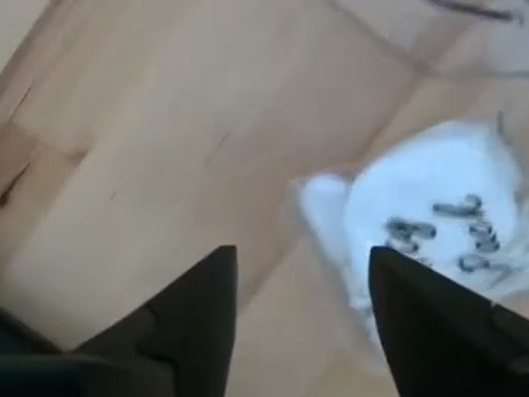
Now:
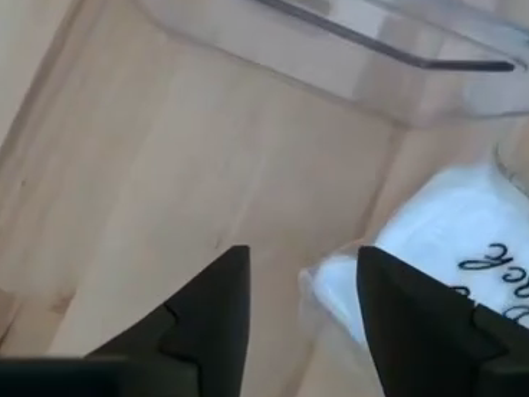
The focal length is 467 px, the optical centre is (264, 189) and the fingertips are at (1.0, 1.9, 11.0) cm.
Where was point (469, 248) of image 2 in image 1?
[447, 194]
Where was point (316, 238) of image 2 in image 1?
[313, 155]
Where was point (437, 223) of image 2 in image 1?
[426, 167]
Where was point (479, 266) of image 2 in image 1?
[451, 211]
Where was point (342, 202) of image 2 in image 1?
[346, 129]
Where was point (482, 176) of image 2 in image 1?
[480, 134]
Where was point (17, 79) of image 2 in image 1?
out of view
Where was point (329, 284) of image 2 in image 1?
[314, 198]
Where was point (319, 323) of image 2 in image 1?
[297, 231]
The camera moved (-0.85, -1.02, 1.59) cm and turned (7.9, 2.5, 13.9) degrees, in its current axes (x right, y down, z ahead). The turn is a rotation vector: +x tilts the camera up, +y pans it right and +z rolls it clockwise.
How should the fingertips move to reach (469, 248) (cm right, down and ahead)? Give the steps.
In image 1: (447, 194)
Lens distortion: small
Without the rotation = (447, 194) rotated by (-7.9, -2.5, -13.9) degrees = (428, 216)
Parallax in x = 428 - 469 = -41 px
Pixels from centre = 428 - 264 = 164 px
Depth = (focal length * move right - pixels from centre * move ahead) / parallax = (467 * (-0.85) - 164 * 1.59) / (-41) = (-396.95 - 260.76) / (-41) = -657.71 / (-41) = 16.0 cm
Right of the camera = (x - centre x) * depth / focal length = (469 - 264) * 16.0 / 467 = 7.0 cm
Down from the camera = (y - centre y) * depth / focal length = (248 - 189) * 16.0 / 467 = 2.0 cm
Offset = (right, down, depth) - fingertips = (7.0, 2.0, 16.0) - (1.0, 1.9, 11.0) = (6.0, 0.1, 5.0) cm
Is that point where the fingertips would close? no
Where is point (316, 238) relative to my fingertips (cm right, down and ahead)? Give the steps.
In image 1: (313, 155)
Lens distortion: small
Without the rotation = (313, 155) rotated by (-7.9, -2.5, -13.9) degrees = (291, 211)
Parallax in y = 211 - 238 = -27 px
Pixels from centre = 211 - 189 = 22 px
Depth = (focal length * move down - pixels from centre * move ahead) / parallax = (467 * (-1.02) - 22 * 1.59) / (-27) = (-476.34 - 34.98) / (-27) = -511.32 / (-27) = 18.9 cm
Right of the camera = (x - centre x) * depth / focal length = (316 - 264) * 18.9 / 467 = 2.1 cm
Down from the camera = (y - centre y) * depth / focal length = (238 - 189) * 18.9 / 467 = 2.0 cm
Offset = (right, down, depth) - fingertips = (2.1, 2.0, 18.9) - (1.0, 1.9, 11.0) = (1.1, 0.1, 7.9) cm
Is that point where the fingertips would close? no
